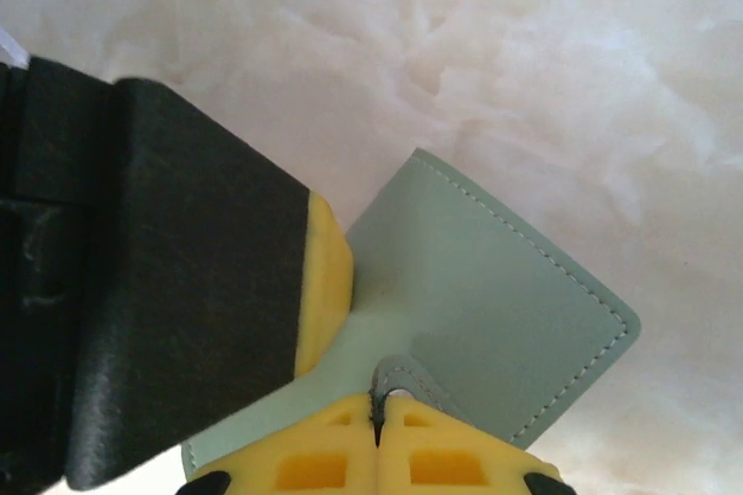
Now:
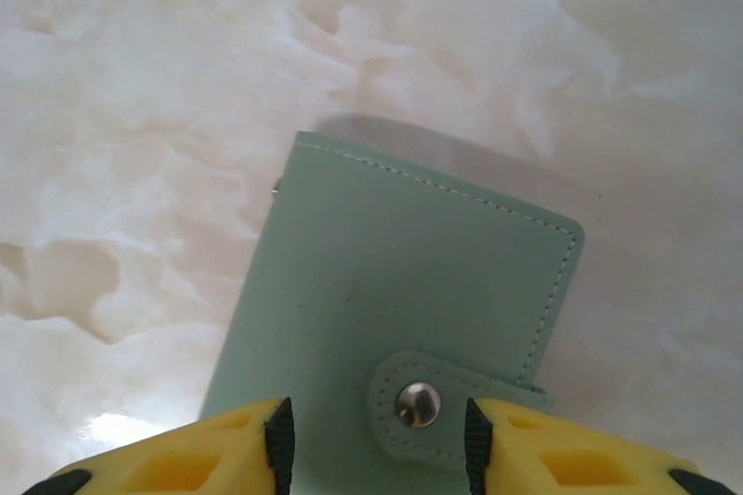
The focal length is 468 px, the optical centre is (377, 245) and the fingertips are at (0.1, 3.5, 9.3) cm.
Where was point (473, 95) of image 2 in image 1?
[564, 160]
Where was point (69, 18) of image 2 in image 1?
[198, 72]
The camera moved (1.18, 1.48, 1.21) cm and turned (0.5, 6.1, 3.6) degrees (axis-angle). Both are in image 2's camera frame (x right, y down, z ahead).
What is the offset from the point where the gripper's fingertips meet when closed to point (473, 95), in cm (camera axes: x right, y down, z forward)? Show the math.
Same point in image 1: (564, 160)
Lens distortion: small
Corrected for the turn = (564, 160) rotated by (-0.5, -6.1, -3.6) degrees = (503, 157)
Shift in y = 157 - 95 = 62 px
Pixels from centre = 157 - 245 = -88 px
Depth = (focal length × move down - pixels from centre × move ahead) / shift = (468 × 1.48 - (-88) × 1.21) / 62 = (692.64 - (-106.48)) / 62 = 799.12 / 62 = 12.9 cm
Right of the camera = (x - centre x) × depth / focal length = (473 - 377) × 12.9 / 468 = 2.6 cm
Down from the camera = (y - centre y) × depth / focal length = (95 - 245) × 12.9 / 468 = -4.1 cm
Offset = (right, down, depth) - fingertips = (2.6, -4.1, 12.9) - (0.1, 3.5, 9.3) = (2.5, -7.6, 3.6) cm
Between the fingers? no
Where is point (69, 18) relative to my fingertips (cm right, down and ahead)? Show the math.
Same point in image 1: (198, 72)
Lens distortion: small
Corrected for the turn = (198, 72) rotated by (-0.5, -6.1, -3.6) degrees = (128, 82)
Shift in y = 82 - 18 = 64 px
Pixels from centre = 82 - 245 = -163 px
Depth = (focal length × move down - pixels from centre × move ahead) / shift = (468 × 1.48 - (-163) × 1.21) / 64 = (692.64 - (-197.23)) / 64 = 889.87 / 64 = 13.9 cm
Right of the camera ≈ -9.3 cm
Down from the camera ≈ -6.9 cm
Offset = (right, down, depth) - fingertips = (-9.3, -6.9, 13.9) - (0.1, 3.5, 9.3) = (-9.4, -10.4, 4.6) cm
Between the fingers? no
